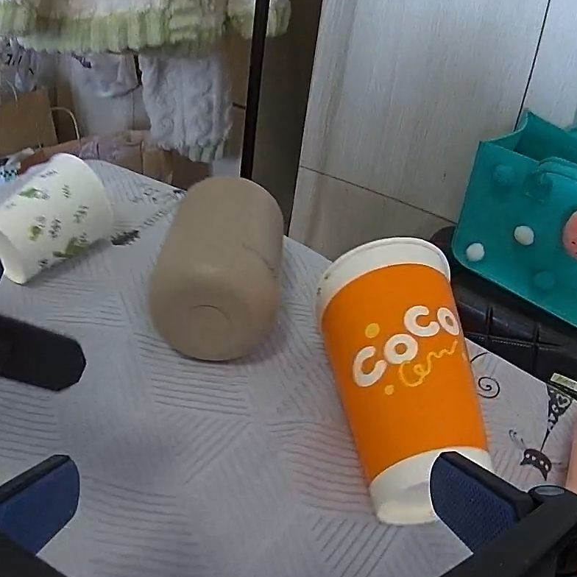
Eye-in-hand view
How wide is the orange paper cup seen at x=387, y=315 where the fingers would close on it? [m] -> Approx. 0.068 m.
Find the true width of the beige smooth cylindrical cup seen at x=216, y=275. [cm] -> Approx. 7.0 cm.
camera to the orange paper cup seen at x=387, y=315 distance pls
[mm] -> Approx. 269 mm.
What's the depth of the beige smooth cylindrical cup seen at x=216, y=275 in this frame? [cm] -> Approx. 28.6 cm.
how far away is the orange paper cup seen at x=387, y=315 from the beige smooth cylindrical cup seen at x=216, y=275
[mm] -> Approx. 91 mm.
